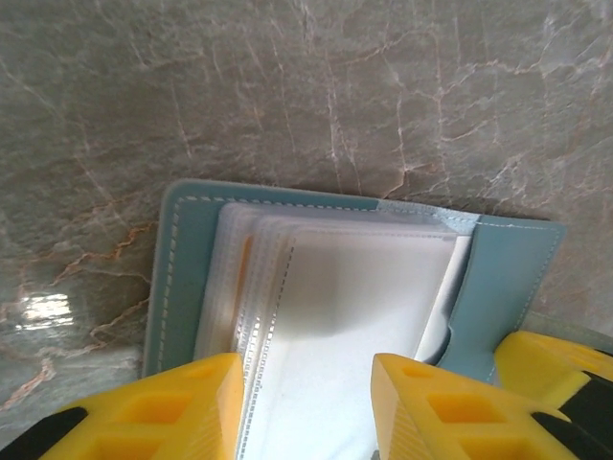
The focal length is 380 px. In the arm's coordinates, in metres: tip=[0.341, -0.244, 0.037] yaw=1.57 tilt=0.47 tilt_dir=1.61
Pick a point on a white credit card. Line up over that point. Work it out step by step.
White credit card: at (365, 307)
Where the gripper would land: (293, 350)
Offset right in the picture ≈ 0.022 m
Offset up in the picture ≈ 0.006 m
Picture right, in the arm's axes = (cos(yaw), sin(yaw)) = (cos(1.57), sin(1.57)) = (0.001, 1.000)
Picture up, in the arm's axes = (-sin(yaw), cos(yaw)) = (-1.000, 0.001)
Move = offset right × picture right + offset up × picture up = 0.022 × (0.001, 1.000) + 0.006 × (-1.000, 0.001) = (-0.006, 0.022) m
Target = tip + move = (0.341, -0.244) + (-0.006, 0.022) = (0.335, -0.222) m
Distance to move = √((-0.006)² + 0.022²) = 0.023 m
Lined up already (within 0.02 m)? 0.023 ≥ 0.02, so no
